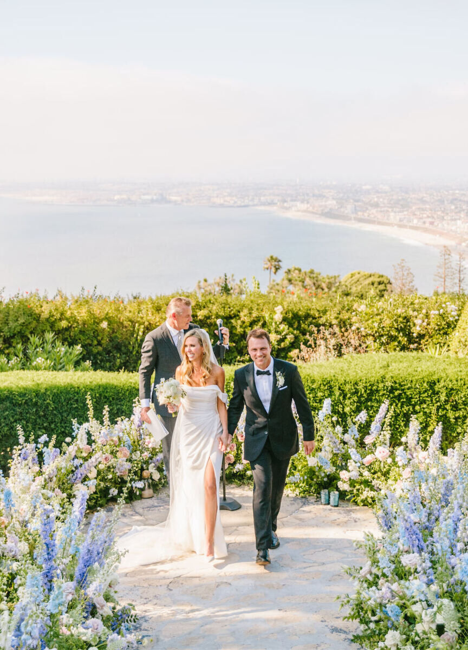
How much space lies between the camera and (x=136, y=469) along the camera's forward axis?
5.89 m

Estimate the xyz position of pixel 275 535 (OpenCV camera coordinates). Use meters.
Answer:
(0.33, 1.65, 4.88)

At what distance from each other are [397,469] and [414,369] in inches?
48.2

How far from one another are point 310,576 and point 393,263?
197 ft

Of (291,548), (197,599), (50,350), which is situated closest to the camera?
(197,599)

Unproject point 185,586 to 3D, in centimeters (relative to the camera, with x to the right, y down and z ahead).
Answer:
(-33, 178, 423)

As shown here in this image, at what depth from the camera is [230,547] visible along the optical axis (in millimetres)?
4836

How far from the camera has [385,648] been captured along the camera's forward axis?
3.25 m

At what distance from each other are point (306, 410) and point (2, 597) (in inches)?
92.6

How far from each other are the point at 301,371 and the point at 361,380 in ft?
2.03

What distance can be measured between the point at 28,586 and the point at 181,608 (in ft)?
5.03

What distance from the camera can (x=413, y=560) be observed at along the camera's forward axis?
327 centimetres

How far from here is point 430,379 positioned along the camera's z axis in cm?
602

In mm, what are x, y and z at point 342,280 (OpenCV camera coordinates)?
(4069, -1654, 23297)

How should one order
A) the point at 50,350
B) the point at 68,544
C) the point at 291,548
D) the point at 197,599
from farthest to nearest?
the point at 50,350, the point at 291,548, the point at 197,599, the point at 68,544

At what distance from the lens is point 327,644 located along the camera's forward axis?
3.51 metres

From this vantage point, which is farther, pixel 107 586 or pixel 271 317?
pixel 271 317

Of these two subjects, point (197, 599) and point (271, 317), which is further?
point (271, 317)

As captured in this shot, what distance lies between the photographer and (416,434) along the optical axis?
516 centimetres

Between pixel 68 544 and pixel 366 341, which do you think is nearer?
pixel 68 544

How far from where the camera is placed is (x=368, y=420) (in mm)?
6148

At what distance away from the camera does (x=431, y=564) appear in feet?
10.8

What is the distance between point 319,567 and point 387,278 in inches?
720
